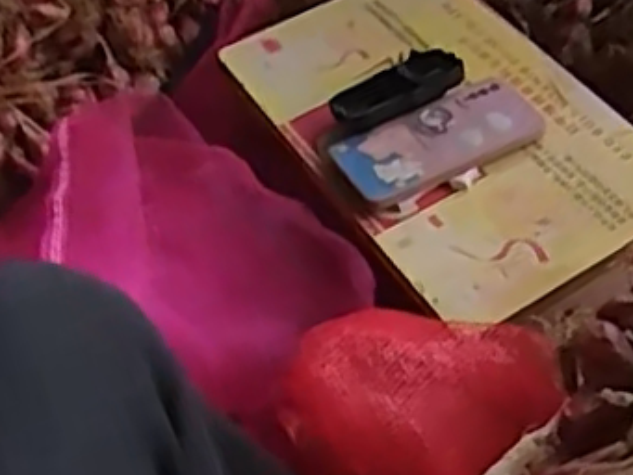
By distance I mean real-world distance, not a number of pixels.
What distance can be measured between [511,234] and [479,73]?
16.8 cm

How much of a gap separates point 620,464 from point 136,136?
557mm

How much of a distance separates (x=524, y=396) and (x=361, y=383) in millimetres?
111

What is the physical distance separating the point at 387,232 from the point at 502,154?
11.5cm

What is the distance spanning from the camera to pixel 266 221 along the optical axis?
796mm

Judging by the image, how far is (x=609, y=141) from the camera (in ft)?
2.757

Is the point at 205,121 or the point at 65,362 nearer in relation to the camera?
the point at 65,362

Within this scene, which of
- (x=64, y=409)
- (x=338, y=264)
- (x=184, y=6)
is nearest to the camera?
(x=64, y=409)

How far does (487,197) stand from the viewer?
2.668ft

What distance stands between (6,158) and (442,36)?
40.2 centimetres

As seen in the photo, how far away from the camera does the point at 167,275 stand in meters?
0.833

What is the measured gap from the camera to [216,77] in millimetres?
985

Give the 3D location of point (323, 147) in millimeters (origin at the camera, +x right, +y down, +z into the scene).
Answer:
(6, -72, 854)

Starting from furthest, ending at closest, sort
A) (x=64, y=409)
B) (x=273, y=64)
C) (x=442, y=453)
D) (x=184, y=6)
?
(x=184, y=6) → (x=273, y=64) → (x=442, y=453) → (x=64, y=409)

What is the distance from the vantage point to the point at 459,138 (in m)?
0.836

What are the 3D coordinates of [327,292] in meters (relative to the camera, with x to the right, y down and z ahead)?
(0.008, 0.040, 0.777)

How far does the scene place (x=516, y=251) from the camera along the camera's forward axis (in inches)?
30.60

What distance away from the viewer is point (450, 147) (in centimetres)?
83.2

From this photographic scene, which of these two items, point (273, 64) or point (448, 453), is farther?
point (273, 64)

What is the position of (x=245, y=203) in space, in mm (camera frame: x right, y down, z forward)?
(-52, -26, 812)

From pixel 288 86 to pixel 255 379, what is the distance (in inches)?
10.47

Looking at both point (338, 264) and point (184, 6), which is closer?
point (338, 264)

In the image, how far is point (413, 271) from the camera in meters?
0.773
